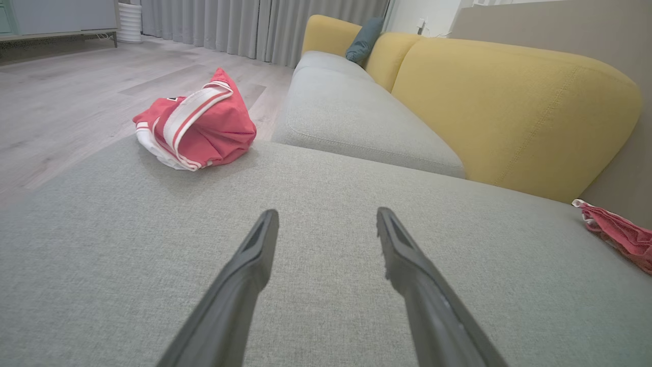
Operator: Give me the range from the camera to point (280, 332). Answer in m. Leave out the unit.
Robot: 0.184
Operator: distance from camera to point (200, 69)? Answer in m. Leave out the unit.
Robot: 2.300
Operator: Point (272, 41) and point (280, 332): distance? Answer in m. Leave out the unit.
Robot: 3.872
Operator: Of point (603, 210) and point (272, 41), which lies nearer to the camera?
Robot: point (603, 210)
Operator: Point (512, 247): more than 0.26 metres from the lens or not? (Y/N)
Robot: Y
Operator: closer to camera: point (411, 119) or point (434, 90)?
Robot: point (411, 119)
Operator: What's the as-the-crow-flies distance from point (512, 247) to point (411, 119)? Answer in m. Leave out the unit.
Robot: 0.690
